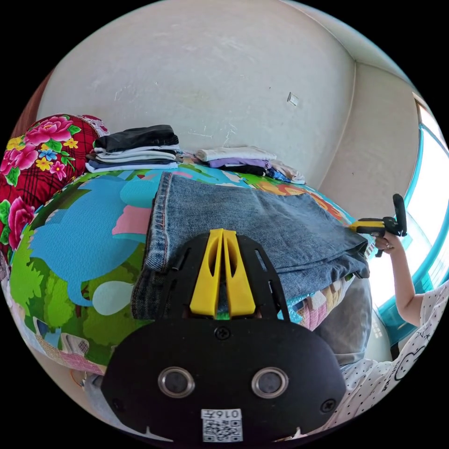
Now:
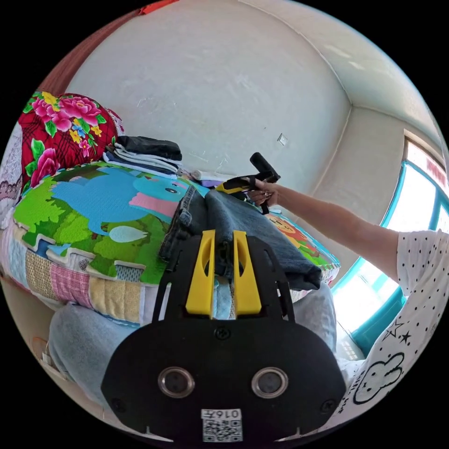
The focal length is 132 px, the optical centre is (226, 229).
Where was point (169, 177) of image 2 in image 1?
[168, 167]
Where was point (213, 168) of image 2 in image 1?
[220, 143]
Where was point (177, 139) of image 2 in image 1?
[170, 119]
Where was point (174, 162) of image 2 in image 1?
[170, 147]
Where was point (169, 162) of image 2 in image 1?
[163, 149]
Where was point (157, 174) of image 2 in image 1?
[152, 168]
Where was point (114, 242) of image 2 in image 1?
[100, 315]
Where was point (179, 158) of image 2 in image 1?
[175, 141]
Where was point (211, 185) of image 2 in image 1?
[221, 164]
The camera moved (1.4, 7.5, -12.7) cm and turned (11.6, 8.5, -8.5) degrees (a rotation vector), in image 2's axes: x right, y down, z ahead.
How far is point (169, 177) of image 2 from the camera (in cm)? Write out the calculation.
Same point in image 1: (168, 167)
Lens distortion: too large to triangulate
Depth ≈ 64.5 cm
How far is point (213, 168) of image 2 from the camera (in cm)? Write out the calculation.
Same point in image 1: (220, 143)
Lens distortion: too large to triangulate
Depth ≈ 116.4 cm
